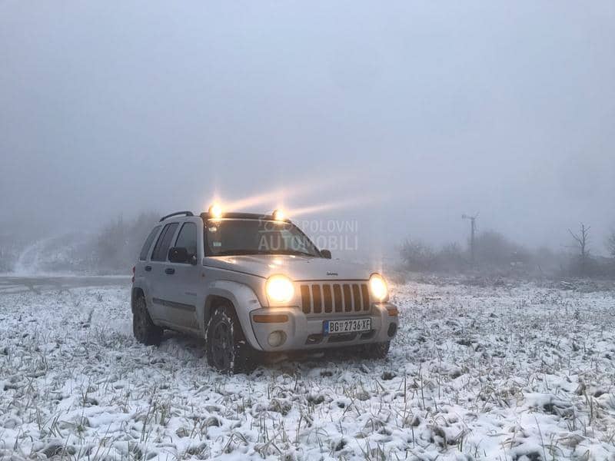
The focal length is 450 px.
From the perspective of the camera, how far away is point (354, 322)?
5.30 metres

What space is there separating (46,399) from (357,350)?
12.1ft

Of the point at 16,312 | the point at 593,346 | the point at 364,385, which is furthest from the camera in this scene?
the point at 16,312

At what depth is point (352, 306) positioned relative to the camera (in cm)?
539

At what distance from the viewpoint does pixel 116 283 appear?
2539 centimetres

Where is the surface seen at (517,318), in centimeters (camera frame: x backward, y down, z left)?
(-1009, 196, -469)

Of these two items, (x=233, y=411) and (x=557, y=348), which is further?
(x=557, y=348)

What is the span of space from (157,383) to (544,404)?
3.86 m

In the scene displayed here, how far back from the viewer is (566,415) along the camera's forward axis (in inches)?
143

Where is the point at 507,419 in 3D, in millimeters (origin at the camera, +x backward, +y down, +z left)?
(-3605, 1506, -1598)

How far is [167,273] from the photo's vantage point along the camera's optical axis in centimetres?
684

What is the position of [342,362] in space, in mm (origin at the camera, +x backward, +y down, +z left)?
(-5832, 1701, -451)

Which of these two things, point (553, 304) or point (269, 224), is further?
point (553, 304)

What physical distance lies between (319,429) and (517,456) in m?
1.40

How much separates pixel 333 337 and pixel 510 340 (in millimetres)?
3535

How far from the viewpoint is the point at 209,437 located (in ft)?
11.5

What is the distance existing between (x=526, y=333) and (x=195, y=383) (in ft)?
19.0

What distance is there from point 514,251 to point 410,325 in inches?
2312

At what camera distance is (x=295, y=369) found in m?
5.38

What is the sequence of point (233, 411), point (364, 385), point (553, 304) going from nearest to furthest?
point (233, 411)
point (364, 385)
point (553, 304)

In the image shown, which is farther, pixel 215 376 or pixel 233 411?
pixel 215 376

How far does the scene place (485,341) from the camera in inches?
273

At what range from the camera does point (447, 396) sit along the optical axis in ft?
14.2
